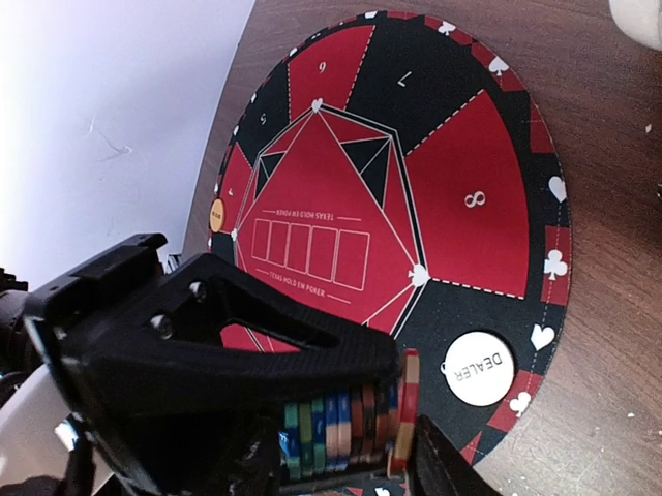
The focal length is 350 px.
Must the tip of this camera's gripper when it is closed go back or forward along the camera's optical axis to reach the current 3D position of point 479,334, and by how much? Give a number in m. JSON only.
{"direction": "forward", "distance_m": 0.105}

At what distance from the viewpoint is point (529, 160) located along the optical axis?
0.590 ft

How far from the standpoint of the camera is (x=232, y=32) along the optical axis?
52.1 cm

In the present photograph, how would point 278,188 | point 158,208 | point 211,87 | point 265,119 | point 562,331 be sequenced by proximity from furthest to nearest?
point 158,208
point 211,87
point 265,119
point 278,188
point 562,331

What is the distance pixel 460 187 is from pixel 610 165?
0.317 feet

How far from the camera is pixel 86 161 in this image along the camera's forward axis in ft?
1.620

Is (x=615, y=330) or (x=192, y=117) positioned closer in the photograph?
(x=615, y=330)

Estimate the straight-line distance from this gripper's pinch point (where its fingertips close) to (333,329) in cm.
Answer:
3.2

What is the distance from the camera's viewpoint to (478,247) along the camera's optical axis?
20.3cm

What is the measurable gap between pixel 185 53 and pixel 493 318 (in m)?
0.602

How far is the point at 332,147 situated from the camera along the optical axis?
1.021ft

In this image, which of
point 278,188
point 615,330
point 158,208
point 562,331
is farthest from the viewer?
point 158,208

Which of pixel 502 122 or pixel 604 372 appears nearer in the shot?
pixel 604 372

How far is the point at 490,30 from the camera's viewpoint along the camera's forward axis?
0.196 metres

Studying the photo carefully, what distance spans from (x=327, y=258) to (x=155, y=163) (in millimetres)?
439

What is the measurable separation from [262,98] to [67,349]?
414 millimetres

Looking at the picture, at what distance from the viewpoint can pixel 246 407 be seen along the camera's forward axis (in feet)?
0.275

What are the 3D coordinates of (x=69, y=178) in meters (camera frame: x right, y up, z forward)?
(-0.467, 0.117, 0.487)

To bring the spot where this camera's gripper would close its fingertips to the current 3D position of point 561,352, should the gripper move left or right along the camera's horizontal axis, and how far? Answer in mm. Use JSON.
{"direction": "right", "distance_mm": 123}

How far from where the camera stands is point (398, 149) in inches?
9.99

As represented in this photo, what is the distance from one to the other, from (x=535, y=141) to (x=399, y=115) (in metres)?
0.110

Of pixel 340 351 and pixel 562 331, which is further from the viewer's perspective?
pixel 562 331

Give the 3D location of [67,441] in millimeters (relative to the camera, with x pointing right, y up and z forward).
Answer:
(-95, -70, 85)

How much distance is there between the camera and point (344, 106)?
301mm

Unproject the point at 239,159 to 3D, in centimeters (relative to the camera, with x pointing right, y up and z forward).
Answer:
(-13.1, 11.5, 45.6)

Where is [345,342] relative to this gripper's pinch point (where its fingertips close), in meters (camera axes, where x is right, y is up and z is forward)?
(0.001, 0.027, 0.005)

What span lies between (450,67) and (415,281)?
155 millimetres
